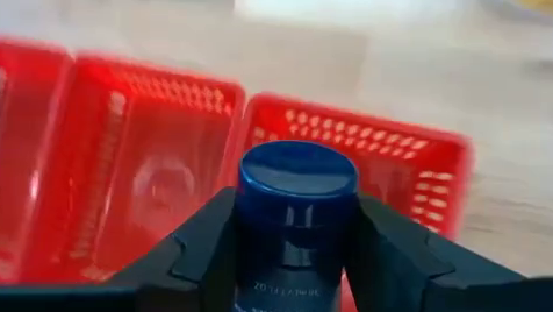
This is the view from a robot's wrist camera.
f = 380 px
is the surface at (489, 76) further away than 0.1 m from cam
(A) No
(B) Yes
B
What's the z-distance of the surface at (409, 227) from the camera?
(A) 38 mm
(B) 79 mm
B
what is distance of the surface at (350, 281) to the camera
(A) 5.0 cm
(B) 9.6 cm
B
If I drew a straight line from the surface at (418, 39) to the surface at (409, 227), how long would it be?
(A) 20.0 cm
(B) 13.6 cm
A
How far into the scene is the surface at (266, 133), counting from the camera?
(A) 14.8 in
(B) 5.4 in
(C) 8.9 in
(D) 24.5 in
C
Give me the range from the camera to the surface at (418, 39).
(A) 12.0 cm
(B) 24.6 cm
B
